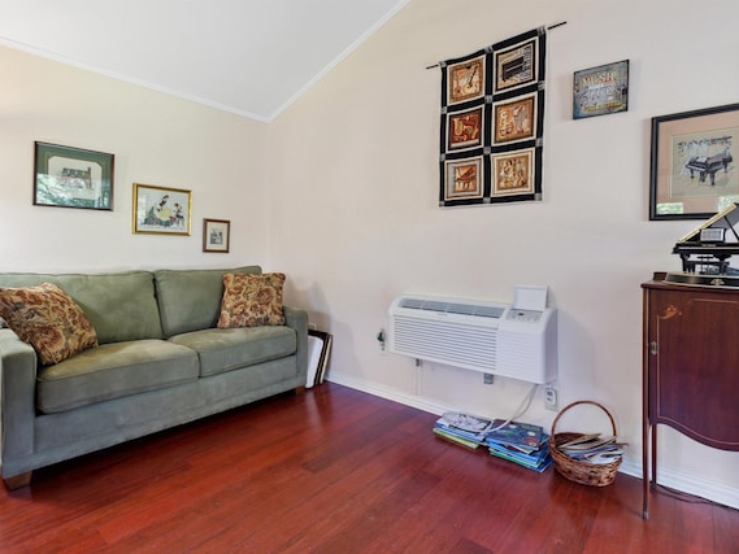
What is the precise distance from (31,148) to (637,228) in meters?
3.59

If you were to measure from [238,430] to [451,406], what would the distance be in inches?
53.8

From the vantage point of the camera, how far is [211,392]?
2559 mm

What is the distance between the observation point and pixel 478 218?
2601 millimetres

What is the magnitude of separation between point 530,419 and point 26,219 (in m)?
3.37

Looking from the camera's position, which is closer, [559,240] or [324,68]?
[559,240]

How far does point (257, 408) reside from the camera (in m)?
2.89

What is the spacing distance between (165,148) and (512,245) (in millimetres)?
2733

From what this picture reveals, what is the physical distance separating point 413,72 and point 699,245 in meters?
2.06

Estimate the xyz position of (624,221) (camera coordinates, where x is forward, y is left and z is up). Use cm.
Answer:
(208, -128, 28)

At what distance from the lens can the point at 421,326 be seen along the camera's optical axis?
265 centimetres

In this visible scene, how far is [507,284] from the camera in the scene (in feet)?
8.15

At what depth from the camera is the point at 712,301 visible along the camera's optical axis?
1.57m

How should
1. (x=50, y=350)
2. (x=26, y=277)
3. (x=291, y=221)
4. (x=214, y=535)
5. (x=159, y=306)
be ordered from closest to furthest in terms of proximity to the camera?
(x=214, y=535)
(x=50, y=350)
(x=26, y=277)
(x=159, y=306)
(x=291, y=221)

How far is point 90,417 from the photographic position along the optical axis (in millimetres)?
2058

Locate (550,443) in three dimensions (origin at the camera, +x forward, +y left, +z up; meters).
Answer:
(2.12, -0.92, -0.85)

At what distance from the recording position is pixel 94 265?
9.66 ft

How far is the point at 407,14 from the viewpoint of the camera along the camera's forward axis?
289cm

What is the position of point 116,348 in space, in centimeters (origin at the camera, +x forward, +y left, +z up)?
(239, 146, -41)

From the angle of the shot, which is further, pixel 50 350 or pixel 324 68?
pixel 324 68

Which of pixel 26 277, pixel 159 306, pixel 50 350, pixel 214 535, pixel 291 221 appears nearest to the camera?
pixel 214 535

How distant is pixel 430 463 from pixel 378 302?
1280mm

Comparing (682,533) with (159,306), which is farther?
(159,306)
